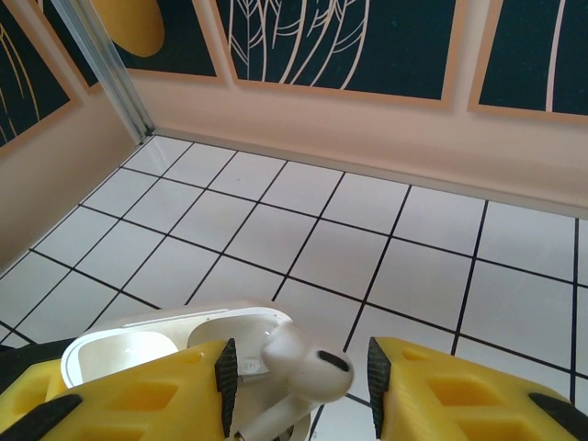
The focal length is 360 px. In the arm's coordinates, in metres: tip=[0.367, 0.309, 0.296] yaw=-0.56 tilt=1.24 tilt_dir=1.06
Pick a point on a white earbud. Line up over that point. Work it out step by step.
White earbud: at (308, 363)
Spot straight below the gripper: (303, 361)
Offset right in the image ≈ 0.001 m
Offset up in the image ≈ 0.000 m
Image right, in the arm's axes = (cos(yaw), sin(yaw)) = (cos(-0.56), sin(-0.56)) = (0.847, -0.531)
Image up, in the arm's axes = (-sin(yaw), cos(yaw)) = (0.531, 0.847)
Move = offset right * image right + offset up * image up = 0.001 * (0.847, -0.531) + 0.000 * (0.531, 0.847) = (0.001, -0.001) m
New position = tip + move = (0.367, 0.309) + (0.001, -0.001) = (0.368, 0.308) m
Length of the move = sqrt(0.001^2 + (-0.001)^2) = 0.001 m
Already lined up (within 0.02 m)? 0.001 < 0.02, so yes
